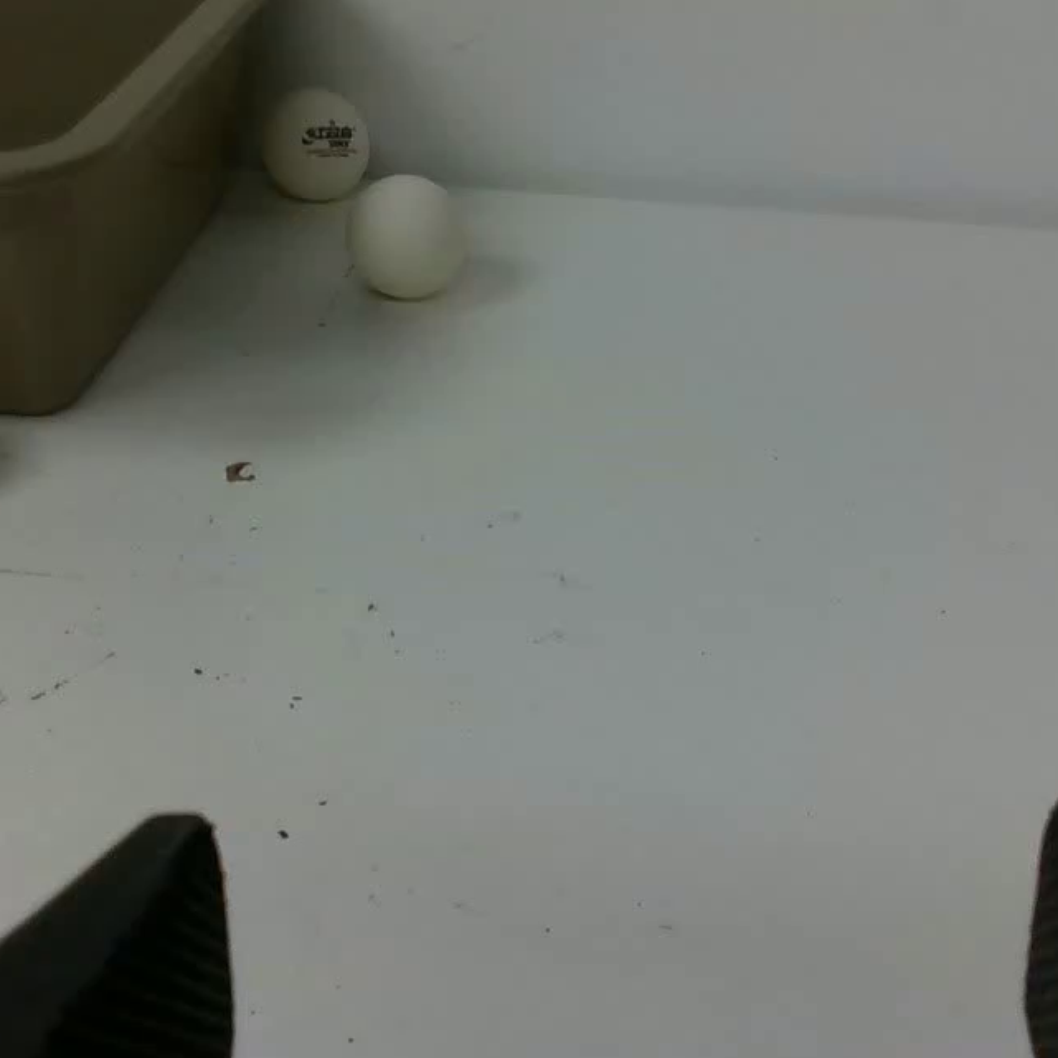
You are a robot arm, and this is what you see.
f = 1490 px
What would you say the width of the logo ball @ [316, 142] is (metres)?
Approx. 0.039 m
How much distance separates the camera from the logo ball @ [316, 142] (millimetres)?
Approx. 553 mm
